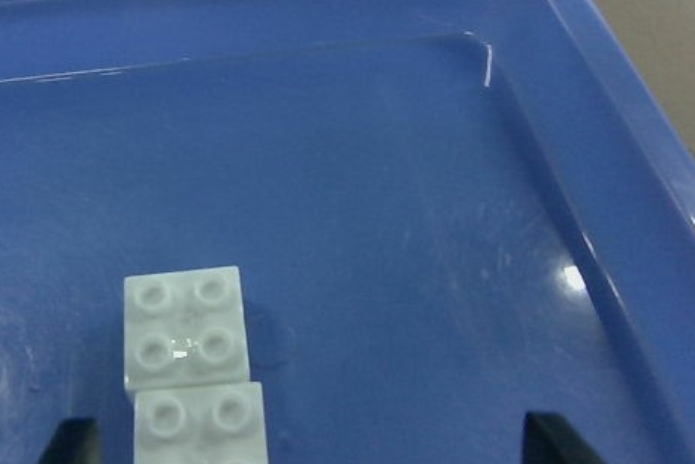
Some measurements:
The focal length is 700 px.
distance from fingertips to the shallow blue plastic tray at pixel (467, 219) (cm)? 10.0
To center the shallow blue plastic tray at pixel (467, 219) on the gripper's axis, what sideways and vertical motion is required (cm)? right by 5.7, up by 3.7
